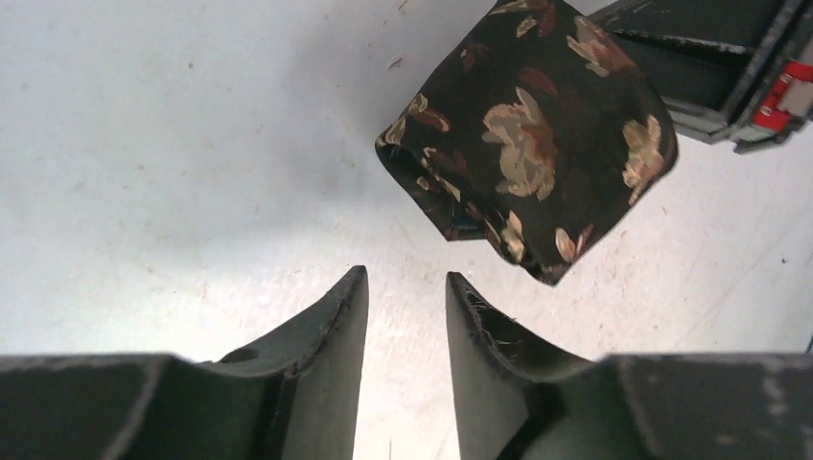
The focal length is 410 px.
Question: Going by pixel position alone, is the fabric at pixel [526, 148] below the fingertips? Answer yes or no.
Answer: no

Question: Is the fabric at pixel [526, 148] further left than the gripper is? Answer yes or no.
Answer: no

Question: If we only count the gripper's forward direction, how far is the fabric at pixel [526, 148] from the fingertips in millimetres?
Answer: 21 mm

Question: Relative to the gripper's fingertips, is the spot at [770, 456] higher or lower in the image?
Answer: lower

